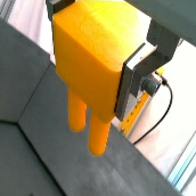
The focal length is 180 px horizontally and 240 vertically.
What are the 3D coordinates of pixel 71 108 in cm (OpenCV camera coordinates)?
(-2.9, 0.9, 18.9)

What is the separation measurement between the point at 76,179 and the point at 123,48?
0.323m

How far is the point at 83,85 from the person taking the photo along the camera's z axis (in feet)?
0.488

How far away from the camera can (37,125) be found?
47.0 cm

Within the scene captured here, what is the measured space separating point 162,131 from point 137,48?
1.499 ft

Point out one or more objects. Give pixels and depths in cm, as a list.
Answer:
- block [95, 57]: 13.0 cm

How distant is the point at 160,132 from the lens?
552 mm

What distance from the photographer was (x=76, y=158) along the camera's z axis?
0.432m

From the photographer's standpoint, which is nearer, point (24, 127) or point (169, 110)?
point (24, 127)

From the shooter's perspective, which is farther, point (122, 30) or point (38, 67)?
point (38, 67)

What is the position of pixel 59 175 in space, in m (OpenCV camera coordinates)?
(-0.089, 0.135, 0.402)

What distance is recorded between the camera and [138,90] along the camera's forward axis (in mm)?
120

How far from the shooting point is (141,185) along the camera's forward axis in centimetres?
41.9

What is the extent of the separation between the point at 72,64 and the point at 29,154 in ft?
1.077

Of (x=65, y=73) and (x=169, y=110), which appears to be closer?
(x=65, y=73)

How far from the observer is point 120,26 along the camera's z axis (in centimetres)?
14.8

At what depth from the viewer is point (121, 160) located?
1.470ft

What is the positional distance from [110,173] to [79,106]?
0.272m
